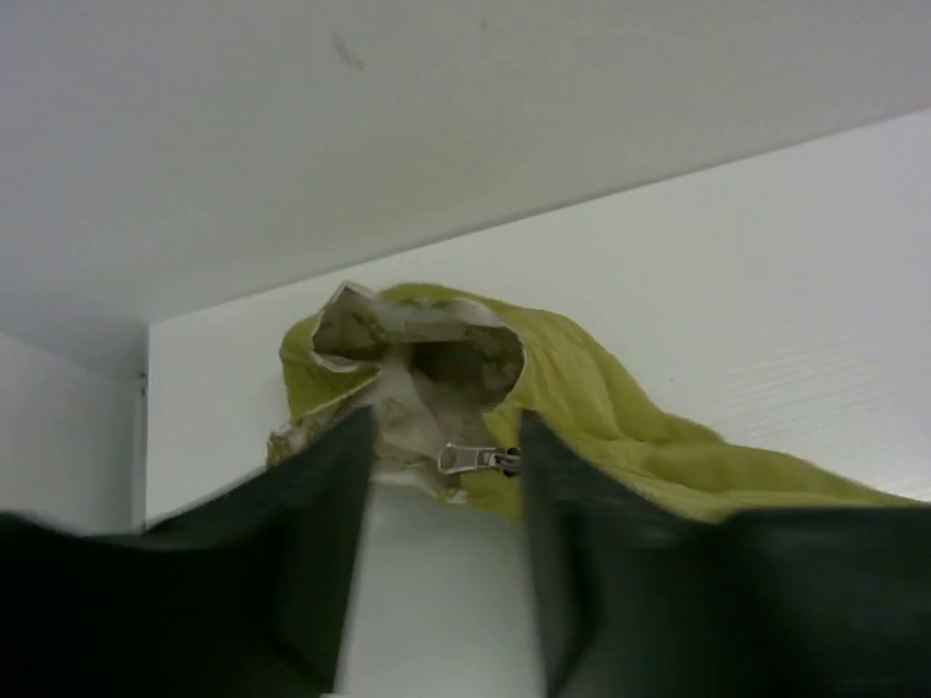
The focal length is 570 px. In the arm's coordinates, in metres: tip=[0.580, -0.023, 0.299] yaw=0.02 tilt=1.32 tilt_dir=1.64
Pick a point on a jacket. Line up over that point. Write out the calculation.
Jacket: pixel (611, 422)
Where the gripper would land: (540, 542)
Gap right in the picture ≈ 0.055 m
Gap up in the picture ≈ 0.066 m
Picture right, in the arm's axes = (cos(yaw), sin(yaw)) = (cos(0.02), sin(0.02)) = (1.000, 0.020)
Picture up, in the arm's axes = (-sin(yaw), cos(yaw)) = (-0.020, 1.000)
Move = gap right × picture right + gap up × picture up = 0.055 × (1.000, 0.020) + 0.066 × (-0.020, 1.000) = (0.054, 0.067) m
New position = tip + move = (0.580, -0.023) + (0.054, 0.067) = (0.634, 0.044) m
Distance to move = √(0.054² + 0.067²) = 0.086 m
Lined up before moving (within 0.02 m)? 0.086 ≥ 0.02, so no
